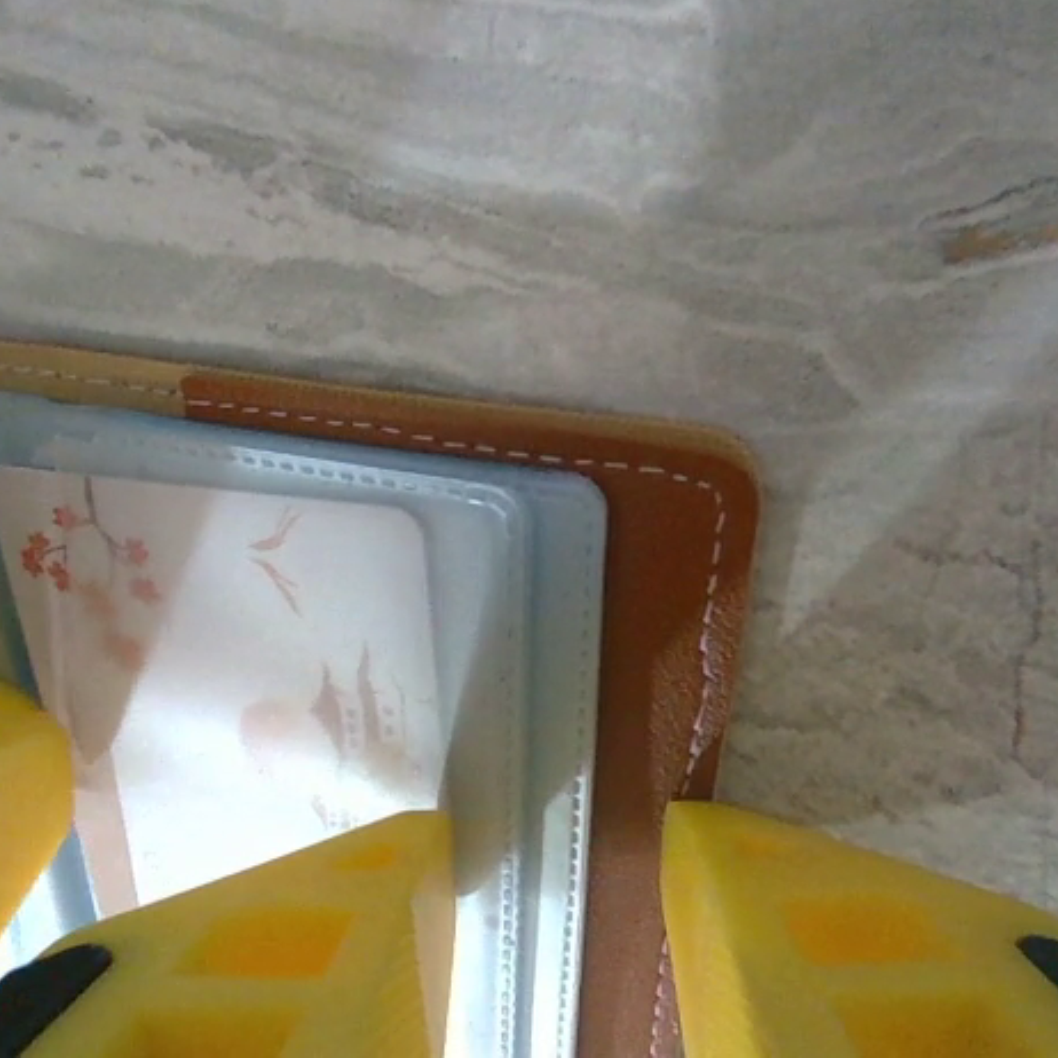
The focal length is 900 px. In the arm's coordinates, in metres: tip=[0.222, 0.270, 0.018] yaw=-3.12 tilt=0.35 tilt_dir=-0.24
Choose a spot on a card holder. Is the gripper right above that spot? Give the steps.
Card holder: at (681, 578)
Spot straight below the gripper: (565, 848)
Offset right in the picture ≈ 0.011 m
Offset up in the picture ≈ 0.032 m
Picture right, in the arm's axes = (cos(yaw), sin(yaw)) = (cos(-3.12), sin(-3.12)) = (-1.000, -0.022)
Picture up, in the arm's axes = (-sin(yaw), cos(yaw)) = (0.022, -1.000)
Move = offset right × picture right + offset up × picture up = 0.011 × (-1.000, -0.022) + 0.032 × (0.022, -1.000) = (-0.010, -0.032) m
Goal = tip + move = (0.222, 0.270) + (-0.010, -0.032) = (0.212, 0.238) m
Length of the move = √((-0.010)² + (-0.032)²) = 0.034 m
Lined up (within 0.02 m)? 0.034 ≥ 0.02, so no
